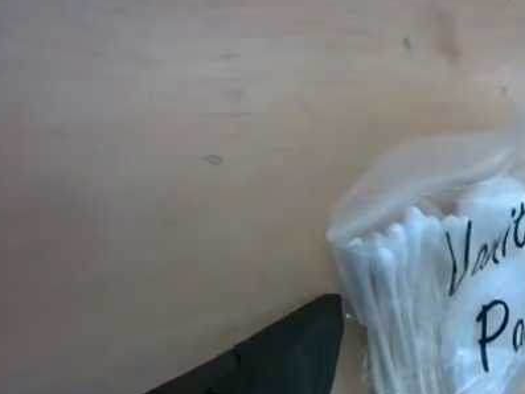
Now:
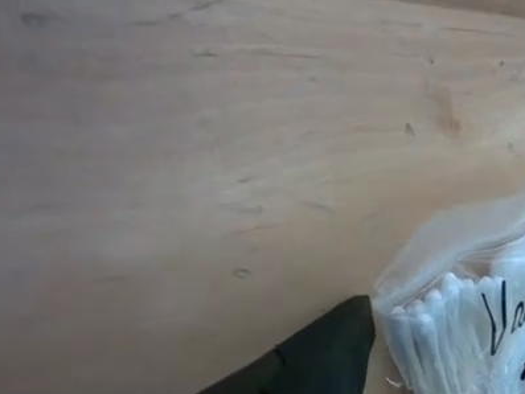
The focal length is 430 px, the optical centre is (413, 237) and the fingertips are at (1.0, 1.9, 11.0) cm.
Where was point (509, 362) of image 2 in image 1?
[466, 304]
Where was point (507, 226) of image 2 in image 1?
[480, 164]
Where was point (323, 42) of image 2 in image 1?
out of view
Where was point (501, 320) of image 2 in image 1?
[463, 261]
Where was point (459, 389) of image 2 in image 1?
[413, 327]
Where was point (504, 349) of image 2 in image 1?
[463, 291]
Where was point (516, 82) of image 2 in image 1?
[520, 23]
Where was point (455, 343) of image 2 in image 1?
[414, 281]
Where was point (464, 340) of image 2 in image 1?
[423, 279]
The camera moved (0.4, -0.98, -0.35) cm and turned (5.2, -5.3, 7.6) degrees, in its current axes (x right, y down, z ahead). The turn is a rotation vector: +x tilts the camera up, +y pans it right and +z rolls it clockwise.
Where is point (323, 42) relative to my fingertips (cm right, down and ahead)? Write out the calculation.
In image 1: out of view, so can't triangulate
Depth ≈ 9.8 cm
Right of the camera = (x − centre x) × depth ÷ focal length = (323 − 413) × 9.8 ÷ 430 = -2.1 cm
Down from the camera = (y − centre y) × depth ÷ focal length = (42 − 237) × 9.8 ÷ 430 = -4.4 cm
Offset = (right, down, depth) − fingertips = (-2.1, -4.4, 9.8) − (1.0, 1.9, 11.0) = (-3.1, -6.3, -1.2) cm
Between the fingers? no
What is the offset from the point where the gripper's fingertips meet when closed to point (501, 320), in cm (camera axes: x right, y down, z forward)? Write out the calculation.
In image 1: (463, 261)
Lens distortion: small
Corrected for the turn = (463, 261) rotated by (-5.2, 5.3, -7.6) degrees = (510, 291)
Parallax in y = 291 − 320 = -29 px
Pixels from centre = 291 − 237 = 54 px
Depth = (focal length × move down − pixels from centre × move ahead) ÷ parallax = (430 × (-0.98) − 54 × (-0.35)) ÷ (-29) = (-421.4 − (-18.9)) ÷ (-29) = -402.5 ÷ (-29) = 13.9 cm
Right of the camera = (x − centre x) × depth ÷ focal length = (501 − 413) × 13.9 ÷ 430 = 2.8 cm
Down from the camera = (y − centre y) × depth ÷ focal length = (320 − 237) × 13.9 ÷ 430 = 2.7 cm
Offset = (right, down, depth) − fingertips = (2.8, 2.7, 13.9) − (1.0, 1.9, 11.0) = (1.8, 0.8, 2.9) cm
Between the fingers? no
